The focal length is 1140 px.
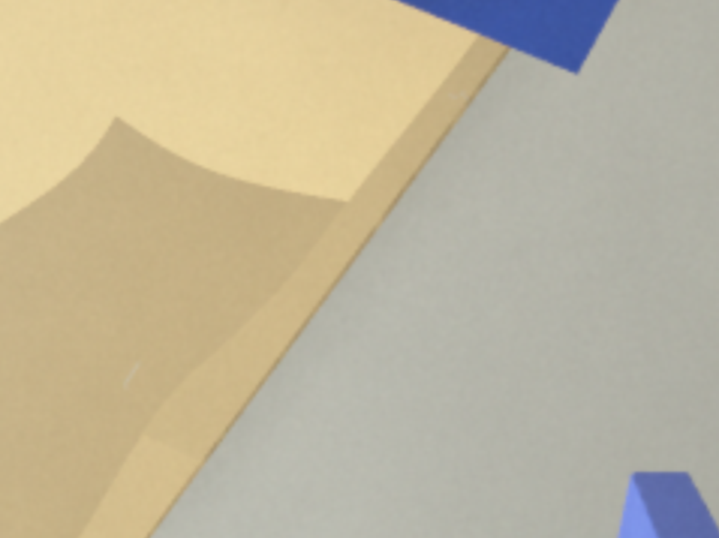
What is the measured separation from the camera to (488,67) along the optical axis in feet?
0.78

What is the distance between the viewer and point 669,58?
1042mm

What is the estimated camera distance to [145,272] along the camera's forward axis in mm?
250

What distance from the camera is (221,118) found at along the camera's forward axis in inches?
9.23

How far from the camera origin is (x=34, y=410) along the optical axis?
10.39 inches
